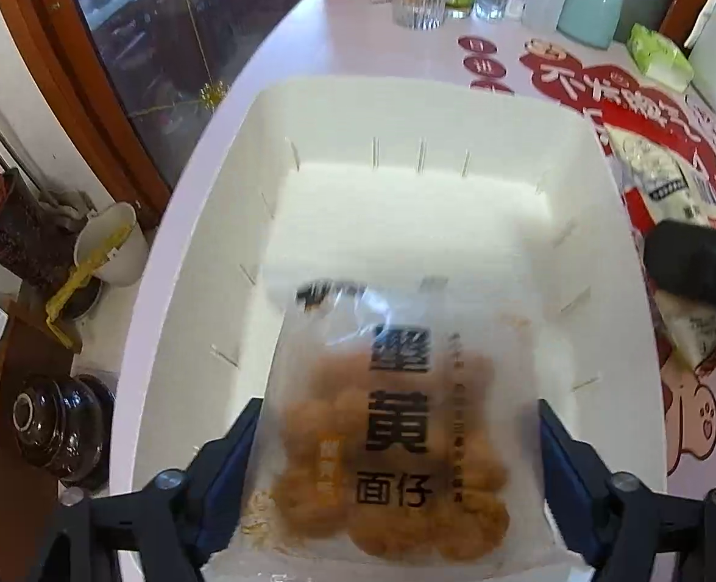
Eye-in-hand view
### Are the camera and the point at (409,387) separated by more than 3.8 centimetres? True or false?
true

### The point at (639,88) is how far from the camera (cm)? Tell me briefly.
Its depth is about 39.4 centimetres.

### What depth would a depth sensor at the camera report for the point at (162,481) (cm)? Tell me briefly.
7.1 centimetres.

